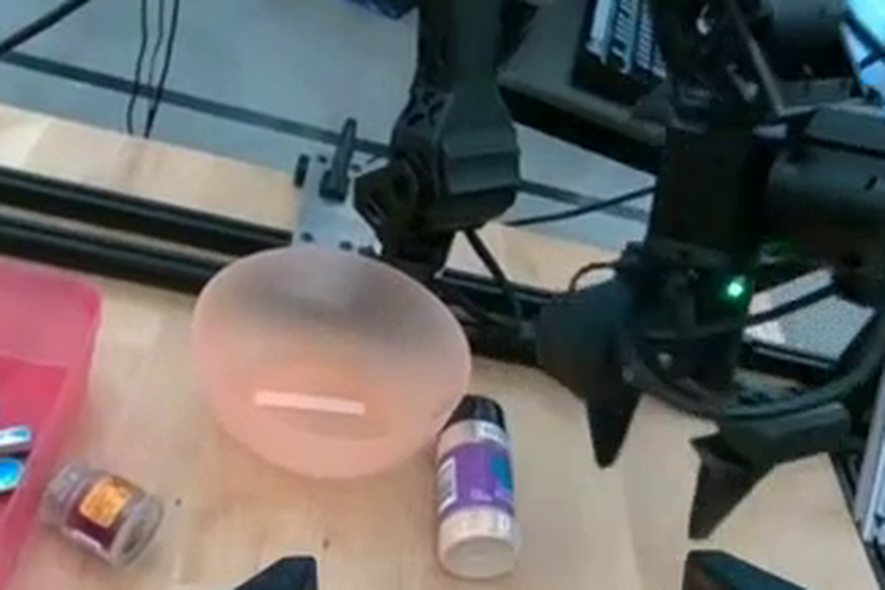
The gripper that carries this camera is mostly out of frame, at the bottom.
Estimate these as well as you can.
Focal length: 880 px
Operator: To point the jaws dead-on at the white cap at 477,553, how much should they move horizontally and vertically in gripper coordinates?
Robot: Right by 1.0 inches and down by 7.3 inches.
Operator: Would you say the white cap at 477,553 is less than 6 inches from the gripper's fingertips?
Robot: No.
